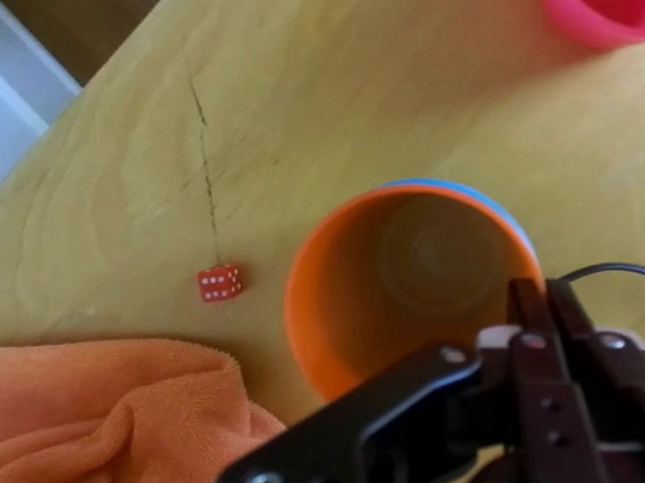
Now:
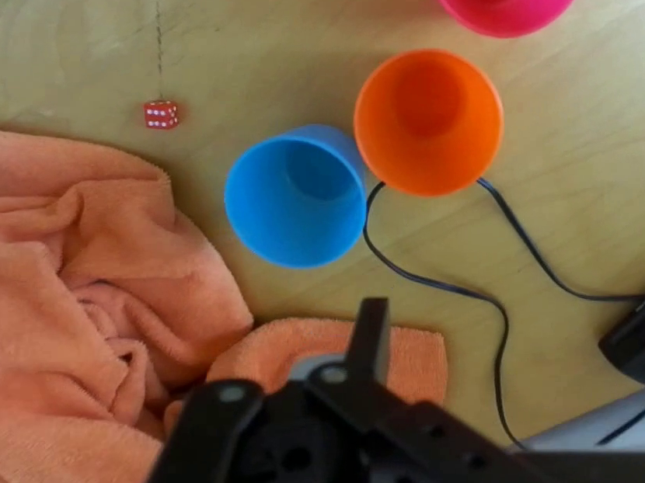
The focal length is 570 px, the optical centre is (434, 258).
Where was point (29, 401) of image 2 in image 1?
out of view
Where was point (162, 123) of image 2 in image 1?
[221, 292]
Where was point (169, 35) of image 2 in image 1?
[220, 183]
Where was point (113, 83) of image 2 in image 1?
[161, 257]
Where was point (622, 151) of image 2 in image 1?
out of view
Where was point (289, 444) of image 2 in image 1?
on the gripper
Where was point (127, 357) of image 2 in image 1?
out of view
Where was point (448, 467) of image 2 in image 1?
on the gripper
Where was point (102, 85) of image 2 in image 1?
[149, 262]
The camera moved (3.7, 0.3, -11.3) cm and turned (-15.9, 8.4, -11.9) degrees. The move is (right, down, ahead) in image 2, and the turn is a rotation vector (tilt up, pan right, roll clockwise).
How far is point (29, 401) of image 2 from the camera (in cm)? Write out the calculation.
Same point in image 1: out of view, so can't triangulate
Estimated depth: about 33.9 cm
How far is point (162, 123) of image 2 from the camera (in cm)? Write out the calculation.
Same point in image 1: (221, 292)
Lens distortion: small
With the camera's turn undone = (221, 292) rotated by (15.9, -8.4, 11.9) degrees = (125, 70)
Parallax in y = 70 - 123 = -53 px
Pixels from centre = 70 - 258 = -188 px
Depth = (focal length * move down - pixels from centre * move ahead) / parallax = (570 * 0.3 - (-188) * (-11.3)) / (-53) = (171 - 2124.4) / (-53) = -1953.4 / (-53) = 36.9 cm
